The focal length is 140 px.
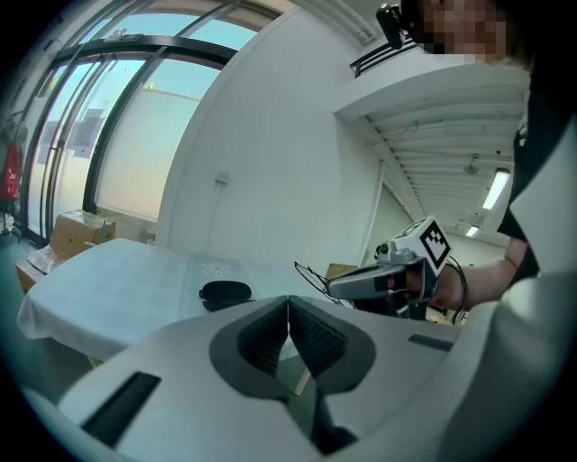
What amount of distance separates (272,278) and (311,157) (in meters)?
1.11

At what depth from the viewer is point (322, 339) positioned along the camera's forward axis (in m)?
0.06

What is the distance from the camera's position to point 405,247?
16.5 centimetres

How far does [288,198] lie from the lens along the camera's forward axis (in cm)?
115.8

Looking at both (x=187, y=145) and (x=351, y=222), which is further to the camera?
(x=351, y=222)

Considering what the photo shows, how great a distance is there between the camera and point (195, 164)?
0.78 m

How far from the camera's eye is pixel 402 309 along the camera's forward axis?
138 millimetres

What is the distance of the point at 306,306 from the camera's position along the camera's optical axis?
0.291ft

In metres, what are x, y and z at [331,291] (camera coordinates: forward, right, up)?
(0.163, 0.055, -0.079)

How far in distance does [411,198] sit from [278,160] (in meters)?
3.60

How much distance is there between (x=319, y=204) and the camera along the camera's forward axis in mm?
1329

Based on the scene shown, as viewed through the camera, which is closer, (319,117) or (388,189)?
(319,117)

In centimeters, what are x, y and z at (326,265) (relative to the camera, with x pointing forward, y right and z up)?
(154.6, 45.2, -42.0)

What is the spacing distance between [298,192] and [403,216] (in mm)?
3484

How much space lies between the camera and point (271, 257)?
1.19 meters

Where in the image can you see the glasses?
[307, 275]

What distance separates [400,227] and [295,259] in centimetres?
337.2

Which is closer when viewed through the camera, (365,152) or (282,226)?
(282,226)
